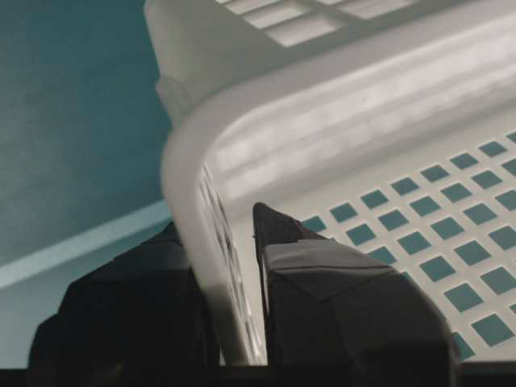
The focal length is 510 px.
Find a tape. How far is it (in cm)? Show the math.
Position in the image: (81, 243)
Edge pixels: (78, 234), (86, 254)
Size in pixels = √((86 - 78)² + (254 - 234)²) = 22 px
True size ≈ 1.3 cm
Distance from the camera = focal length × true size / size in pixels = 510 × 1.3 / 22 = 30.1 cm
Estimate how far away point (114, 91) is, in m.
0.261
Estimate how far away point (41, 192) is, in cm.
27.1
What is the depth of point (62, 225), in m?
0.281
